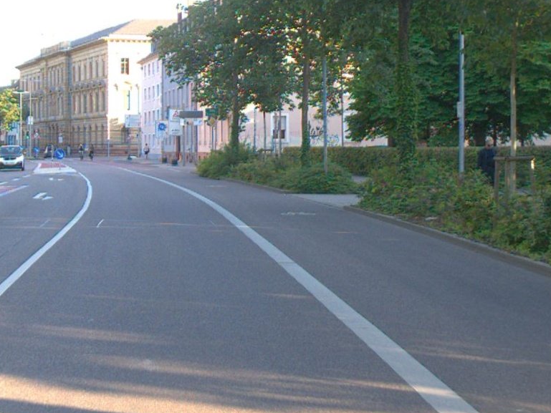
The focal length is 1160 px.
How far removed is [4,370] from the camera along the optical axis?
7.95 meters

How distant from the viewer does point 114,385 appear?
24.6ft

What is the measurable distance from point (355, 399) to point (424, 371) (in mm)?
1101

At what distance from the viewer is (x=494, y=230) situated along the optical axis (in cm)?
1912

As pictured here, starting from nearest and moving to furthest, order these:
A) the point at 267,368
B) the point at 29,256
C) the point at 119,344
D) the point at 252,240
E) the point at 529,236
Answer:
the point at 267,368
the point at 119,344
the point at 29,256
the point at 529,236
the point at 252,240

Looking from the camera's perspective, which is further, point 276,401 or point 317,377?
point 317,377

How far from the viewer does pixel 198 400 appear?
7.14m

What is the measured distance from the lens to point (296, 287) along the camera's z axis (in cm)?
1286

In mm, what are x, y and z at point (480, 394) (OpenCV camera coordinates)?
(1298, 1137, 7553)

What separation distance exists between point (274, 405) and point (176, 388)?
0.77m

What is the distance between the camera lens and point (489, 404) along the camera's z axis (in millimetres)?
7275

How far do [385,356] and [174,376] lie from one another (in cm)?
172

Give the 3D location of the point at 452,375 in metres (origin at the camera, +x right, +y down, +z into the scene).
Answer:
(1.21, 1.11, 8.14)

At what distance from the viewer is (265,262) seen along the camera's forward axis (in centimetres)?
1556

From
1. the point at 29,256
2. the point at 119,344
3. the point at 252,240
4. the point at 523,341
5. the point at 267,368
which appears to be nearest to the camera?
the point at 267,368

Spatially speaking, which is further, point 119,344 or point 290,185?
point 290,185

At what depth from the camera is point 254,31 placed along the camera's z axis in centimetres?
4197

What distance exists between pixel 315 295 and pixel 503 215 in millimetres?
6778

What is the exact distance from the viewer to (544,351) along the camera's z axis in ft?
30.5

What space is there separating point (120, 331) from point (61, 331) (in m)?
0.49

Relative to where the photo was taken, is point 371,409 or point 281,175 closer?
point 371,409

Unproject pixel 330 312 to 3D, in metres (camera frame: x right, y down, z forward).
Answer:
(0.51, 0.95, 11.10)

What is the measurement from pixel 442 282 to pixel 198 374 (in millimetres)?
6318
